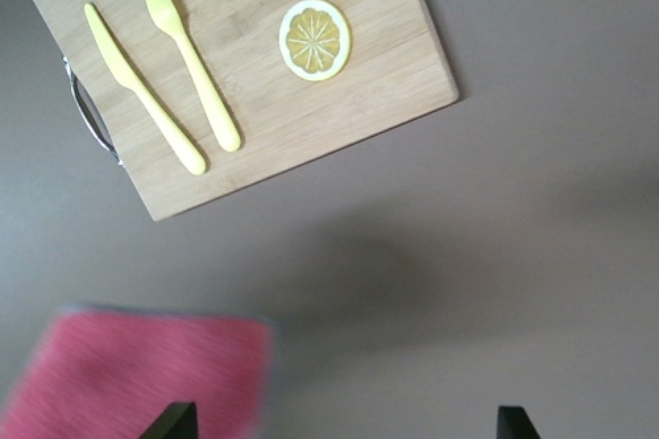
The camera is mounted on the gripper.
After going 5 in forward, am I still short of the wooden cutting board near (293, 121)?
1) Yes
2) No
Answer:
1
The wooden cutting board near (293, 121) sideways from the fingers: how far?
1) left: 2.5 in
2) right: 2.5 in
Answer:
1
With respect to the gripper, is the magenta-pink cloth near (106, 372) located on the left or on the right?
1) right
2) left
Answer:
2
Determine the axial distance between the fingertips and the magenta-pink cloth near (106, 372).
1) 1.1 in
2) 2.0 in
3) 3.9 in
Answer:
3
